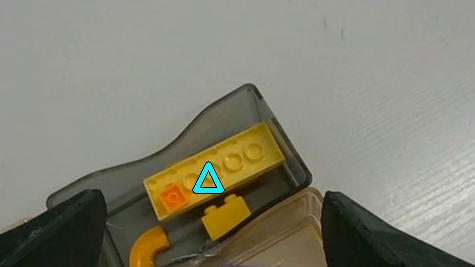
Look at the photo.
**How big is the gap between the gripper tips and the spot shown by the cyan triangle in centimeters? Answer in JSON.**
{"estimate_cm": 17}

